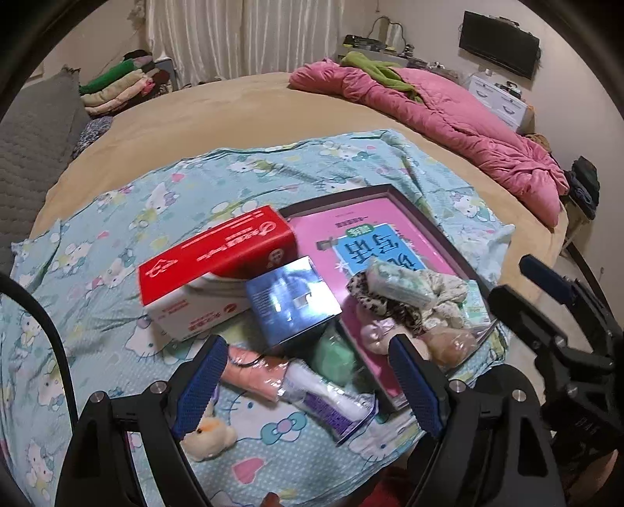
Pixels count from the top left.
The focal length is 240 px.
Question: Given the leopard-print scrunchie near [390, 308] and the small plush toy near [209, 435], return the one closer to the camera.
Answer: small plush toy

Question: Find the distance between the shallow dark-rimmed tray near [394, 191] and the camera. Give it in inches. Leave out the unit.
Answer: 15.7

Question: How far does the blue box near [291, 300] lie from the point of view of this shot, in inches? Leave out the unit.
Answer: 8.8

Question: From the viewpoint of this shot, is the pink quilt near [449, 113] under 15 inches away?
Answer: no

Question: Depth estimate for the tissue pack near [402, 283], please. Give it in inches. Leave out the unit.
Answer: 9.0

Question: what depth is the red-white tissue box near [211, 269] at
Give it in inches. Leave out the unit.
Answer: 8.5

